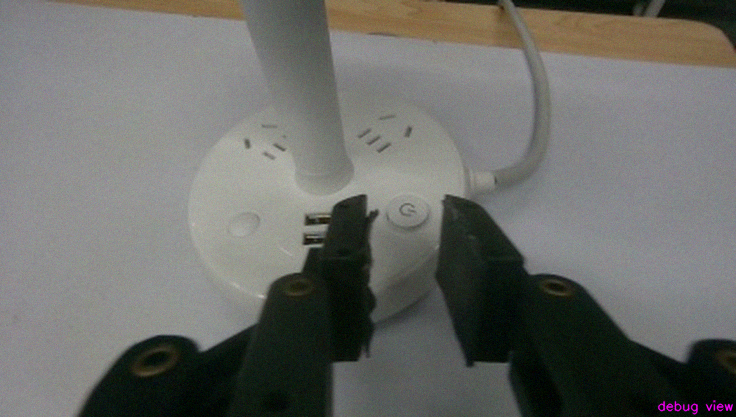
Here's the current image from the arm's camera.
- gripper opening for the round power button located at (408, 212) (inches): 0.6
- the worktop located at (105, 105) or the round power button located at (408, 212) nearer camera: round power button
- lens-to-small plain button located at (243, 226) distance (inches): 5.7
